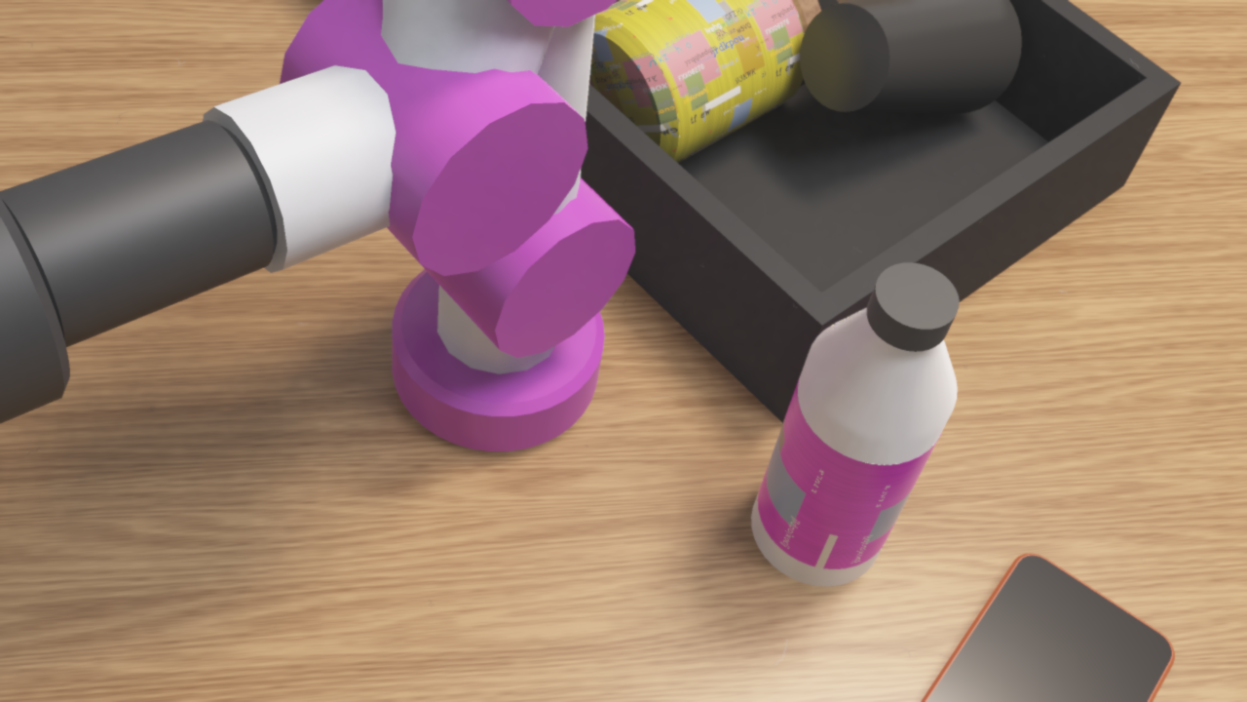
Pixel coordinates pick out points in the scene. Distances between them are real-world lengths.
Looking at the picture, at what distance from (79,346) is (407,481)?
6.32 inches

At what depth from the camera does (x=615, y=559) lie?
0.64m

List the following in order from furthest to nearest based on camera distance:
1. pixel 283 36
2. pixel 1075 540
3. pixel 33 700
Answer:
pixel 283 36 → pixel 1075 540 → pixel 33 700

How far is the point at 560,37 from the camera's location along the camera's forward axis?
500 mm

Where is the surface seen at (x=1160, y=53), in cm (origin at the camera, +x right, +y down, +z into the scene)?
(31.3, -17.3, 88.4)

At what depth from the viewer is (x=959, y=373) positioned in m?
0.72

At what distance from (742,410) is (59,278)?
0.35 meters

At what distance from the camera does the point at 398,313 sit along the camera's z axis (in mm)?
661

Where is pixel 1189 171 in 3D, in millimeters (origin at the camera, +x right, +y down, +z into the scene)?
(308, -98, 826)

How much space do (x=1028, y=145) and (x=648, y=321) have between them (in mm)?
249

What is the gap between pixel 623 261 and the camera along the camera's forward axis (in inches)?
24.15

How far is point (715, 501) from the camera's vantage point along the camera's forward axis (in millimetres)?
662

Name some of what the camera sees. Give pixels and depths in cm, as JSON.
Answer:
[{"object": "bottle", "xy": [859, 430], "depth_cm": 55.4}]

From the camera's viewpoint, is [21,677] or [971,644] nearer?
[21,677]

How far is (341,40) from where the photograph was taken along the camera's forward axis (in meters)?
0.48

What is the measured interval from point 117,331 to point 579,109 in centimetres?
26.3

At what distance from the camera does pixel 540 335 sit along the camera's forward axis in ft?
2.00
